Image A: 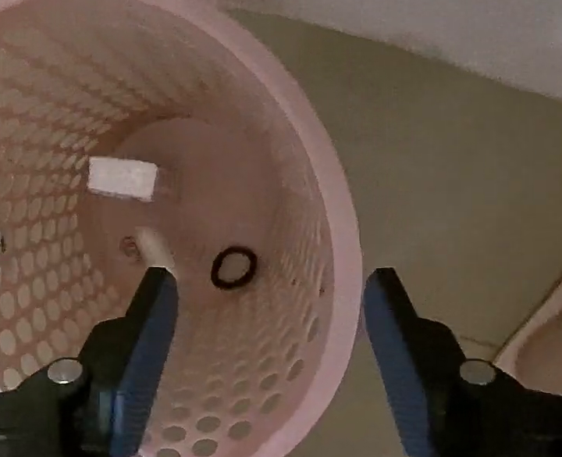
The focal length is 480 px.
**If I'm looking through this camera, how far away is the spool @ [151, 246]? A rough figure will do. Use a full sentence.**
Relative to the camera, the spool @ [151, 246] sits at a depth of 391 mm.

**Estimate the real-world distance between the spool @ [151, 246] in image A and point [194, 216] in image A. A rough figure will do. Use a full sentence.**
Going straight from the spool @ [151, 246] in image A to point [194, 216] in image A covers 46 mm.

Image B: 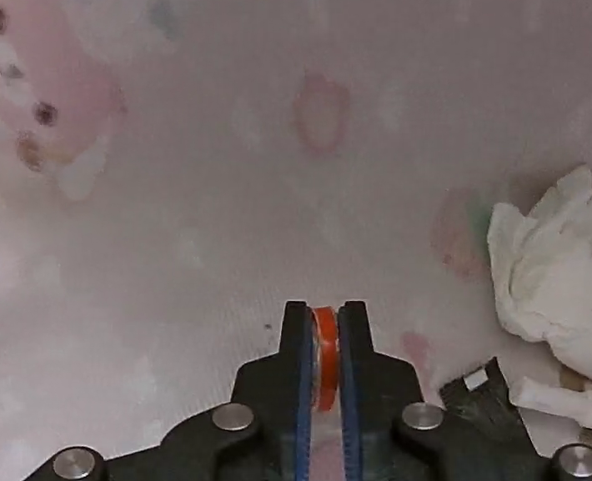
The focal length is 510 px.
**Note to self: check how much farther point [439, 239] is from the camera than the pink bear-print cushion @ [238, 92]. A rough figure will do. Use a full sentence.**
The depth gap between the pink bear-print cushion @ [238, 92] and the farther point [439, 239] is 30 mm.

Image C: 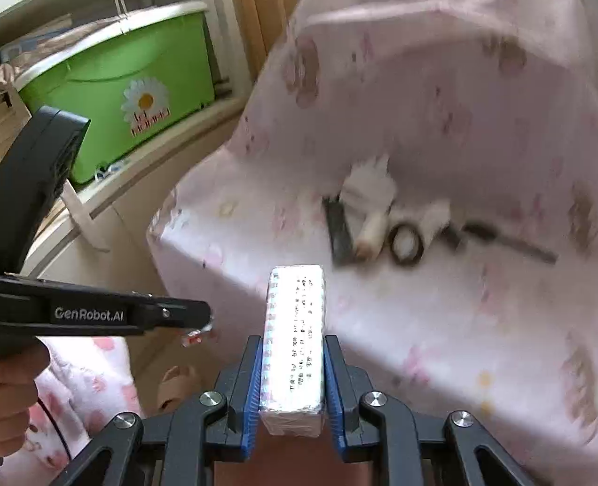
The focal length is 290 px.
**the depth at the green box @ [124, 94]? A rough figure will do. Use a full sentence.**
Measured from the camera, the green box @ [124, 94] is 429 mm away.

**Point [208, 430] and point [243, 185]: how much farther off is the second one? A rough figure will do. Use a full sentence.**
The distance from the camera to point [243, 185] minus the distance to point [208, 430] comes out to 302 mm.

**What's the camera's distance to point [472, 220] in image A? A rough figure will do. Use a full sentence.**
From the lens, point [472, 220] in image A is about 388 mm away.

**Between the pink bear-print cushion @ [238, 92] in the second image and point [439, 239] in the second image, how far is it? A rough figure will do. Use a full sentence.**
The distance separating point [439, 239] in the second image and the pink bear-print cushion @ [238, 92] in the second image is roughly 81 mm.

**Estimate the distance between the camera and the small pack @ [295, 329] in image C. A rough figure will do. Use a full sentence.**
The small pack @ [295, 329] in image C is at a depth of 116 mm.

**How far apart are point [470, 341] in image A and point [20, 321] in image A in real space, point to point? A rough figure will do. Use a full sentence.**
Point [20, 321] in image A lies at a distance from point [470, 341] in image A of about 367 mm.

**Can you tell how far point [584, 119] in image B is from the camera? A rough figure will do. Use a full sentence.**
The depth of point [584, 119] in image B is 136 mm.

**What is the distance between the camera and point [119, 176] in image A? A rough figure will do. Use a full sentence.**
The depth of point [119, 176] in image A is 325 mm.

